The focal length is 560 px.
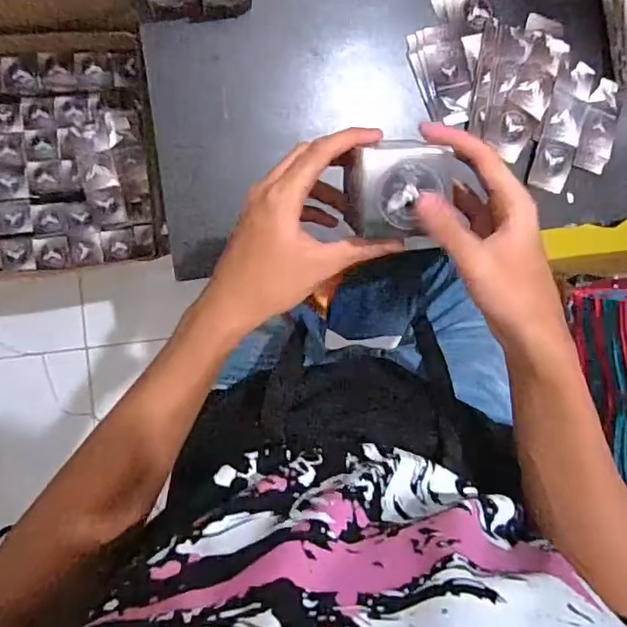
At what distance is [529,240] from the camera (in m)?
0.35

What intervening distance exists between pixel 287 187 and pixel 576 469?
263 mm

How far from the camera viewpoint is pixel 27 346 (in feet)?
4.67

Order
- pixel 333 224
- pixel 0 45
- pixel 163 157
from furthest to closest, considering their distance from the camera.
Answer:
1. pixel 0 45
2. pixel 163 157
3. pixel 333 224

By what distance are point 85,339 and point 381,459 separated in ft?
4.02

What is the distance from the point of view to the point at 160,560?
0.28 metres

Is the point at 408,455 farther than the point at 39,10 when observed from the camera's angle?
No

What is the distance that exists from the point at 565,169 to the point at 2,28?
2.945 feet

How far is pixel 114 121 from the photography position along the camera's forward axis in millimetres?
969

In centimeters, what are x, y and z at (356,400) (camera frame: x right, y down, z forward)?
(3.8, 7.0, 49.0)

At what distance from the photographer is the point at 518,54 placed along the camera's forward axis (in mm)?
697

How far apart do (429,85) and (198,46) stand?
0.995ft

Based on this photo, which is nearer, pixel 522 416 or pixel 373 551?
pixel 373 551

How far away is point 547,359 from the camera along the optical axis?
14.05 inches

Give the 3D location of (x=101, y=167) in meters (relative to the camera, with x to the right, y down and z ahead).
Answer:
(-0.368, -0.260, 0.958)

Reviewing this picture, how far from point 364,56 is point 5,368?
1185 mm

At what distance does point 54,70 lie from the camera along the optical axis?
0.94 m

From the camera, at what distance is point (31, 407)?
1.45 m

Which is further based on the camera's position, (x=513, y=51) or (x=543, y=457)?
(x=513, y=51)

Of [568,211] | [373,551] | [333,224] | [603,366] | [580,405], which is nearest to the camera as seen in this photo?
[373,551]

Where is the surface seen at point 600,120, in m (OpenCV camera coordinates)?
(0.406, -0.275, 0.739)

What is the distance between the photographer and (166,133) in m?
0.67

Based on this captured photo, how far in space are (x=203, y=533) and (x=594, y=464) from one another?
0.824ft
